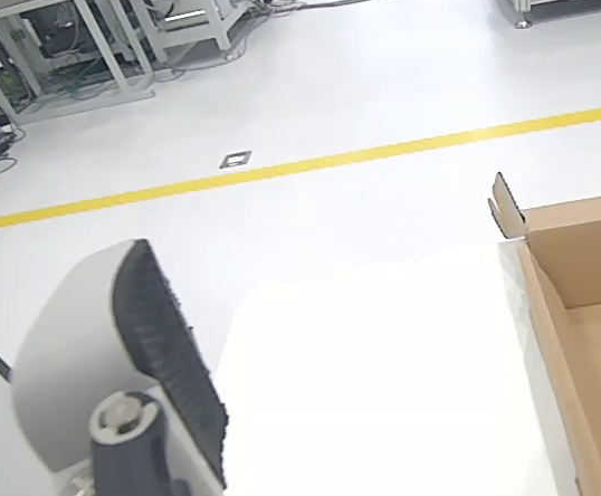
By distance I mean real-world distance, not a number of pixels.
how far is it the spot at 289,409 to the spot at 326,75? About 9.1 feet
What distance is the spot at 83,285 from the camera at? About 0.3 feet
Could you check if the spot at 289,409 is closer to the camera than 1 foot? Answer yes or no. No
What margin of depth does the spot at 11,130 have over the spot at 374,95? About 3.6 feet
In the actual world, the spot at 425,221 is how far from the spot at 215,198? About 3.0 feet
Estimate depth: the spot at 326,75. About 9.7 feet
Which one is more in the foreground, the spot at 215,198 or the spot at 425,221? The spot at 425,221
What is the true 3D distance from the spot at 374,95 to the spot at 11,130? About 7.7 feet
